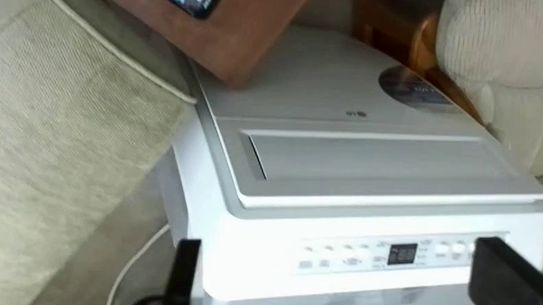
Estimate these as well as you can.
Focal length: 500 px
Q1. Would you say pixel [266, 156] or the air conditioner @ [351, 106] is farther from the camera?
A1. the air conditioner @ [351, 106]

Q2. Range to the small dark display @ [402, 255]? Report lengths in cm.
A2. 61.5 cm

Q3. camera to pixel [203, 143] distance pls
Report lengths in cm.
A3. 66.8 cm

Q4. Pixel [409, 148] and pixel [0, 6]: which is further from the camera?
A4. pixel [409, 148]

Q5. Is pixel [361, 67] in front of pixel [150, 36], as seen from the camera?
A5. no

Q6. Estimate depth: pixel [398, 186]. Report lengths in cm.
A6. 64.0 cm

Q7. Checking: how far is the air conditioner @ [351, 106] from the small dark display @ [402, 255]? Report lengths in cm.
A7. 30.6 cm

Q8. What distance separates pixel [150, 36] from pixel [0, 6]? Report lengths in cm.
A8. 17.5 cm

